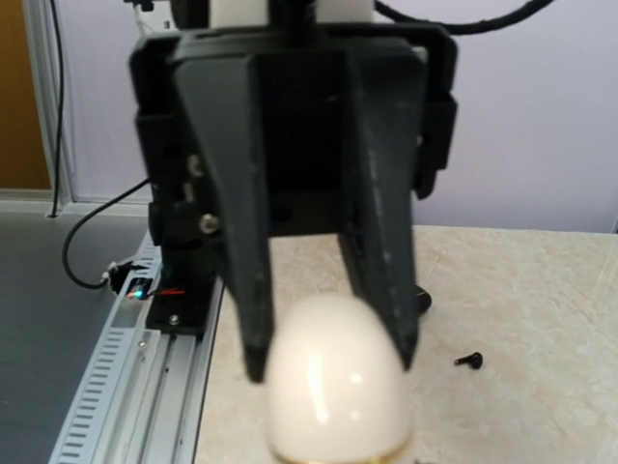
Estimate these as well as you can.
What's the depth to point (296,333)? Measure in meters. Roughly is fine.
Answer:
0.08
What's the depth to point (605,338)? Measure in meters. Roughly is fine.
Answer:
0.57
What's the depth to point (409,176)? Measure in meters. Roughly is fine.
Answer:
0.11
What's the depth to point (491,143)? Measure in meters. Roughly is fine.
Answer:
0.77
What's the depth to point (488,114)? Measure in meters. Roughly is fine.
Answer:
0.75
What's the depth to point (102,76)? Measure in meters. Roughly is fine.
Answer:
0.70
